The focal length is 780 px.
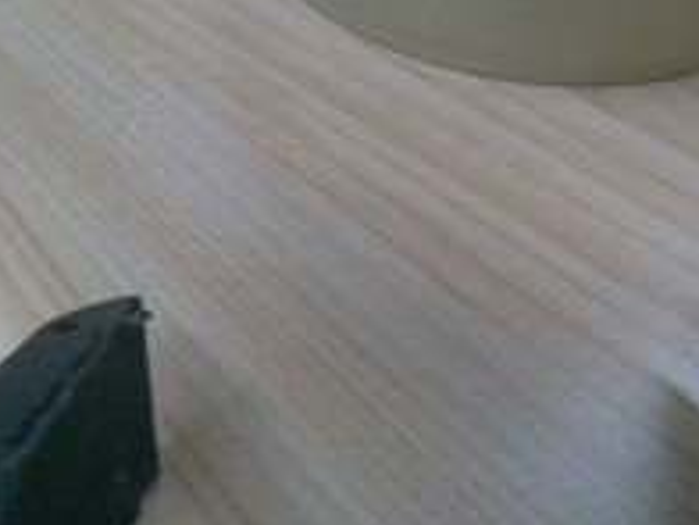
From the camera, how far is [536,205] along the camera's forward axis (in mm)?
121

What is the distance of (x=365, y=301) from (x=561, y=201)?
0.117ft

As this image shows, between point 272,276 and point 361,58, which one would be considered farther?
point 361,58

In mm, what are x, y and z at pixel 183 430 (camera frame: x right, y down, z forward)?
(-22, 23, 105)

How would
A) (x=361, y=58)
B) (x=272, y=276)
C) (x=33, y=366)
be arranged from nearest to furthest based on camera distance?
(x=33, y=366), (x=272, y=276), (x=361, y=58)

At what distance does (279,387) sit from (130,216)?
38 millimetres

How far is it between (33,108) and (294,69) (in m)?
0.04

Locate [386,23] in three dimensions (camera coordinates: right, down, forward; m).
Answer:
(0.007, -0.041, 0.135)

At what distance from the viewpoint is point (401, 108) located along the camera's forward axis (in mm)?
133

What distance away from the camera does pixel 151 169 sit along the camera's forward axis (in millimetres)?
127

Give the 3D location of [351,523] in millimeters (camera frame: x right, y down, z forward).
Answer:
(0, 33, 97)

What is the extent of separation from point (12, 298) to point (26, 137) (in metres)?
0.03

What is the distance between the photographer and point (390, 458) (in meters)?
0.10

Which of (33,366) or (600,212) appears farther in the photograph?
(600,212)

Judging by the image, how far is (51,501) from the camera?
0.202ft

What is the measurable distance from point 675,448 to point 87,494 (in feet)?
0.24

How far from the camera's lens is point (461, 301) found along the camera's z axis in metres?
0.11

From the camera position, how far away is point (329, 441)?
0.10 m

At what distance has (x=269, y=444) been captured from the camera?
10.3 cm

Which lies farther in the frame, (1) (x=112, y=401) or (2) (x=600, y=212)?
(2) (x=600, y=212)

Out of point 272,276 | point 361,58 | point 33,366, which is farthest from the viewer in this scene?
point 361,58

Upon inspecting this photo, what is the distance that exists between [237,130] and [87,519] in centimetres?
7.7

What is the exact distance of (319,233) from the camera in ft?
0.39
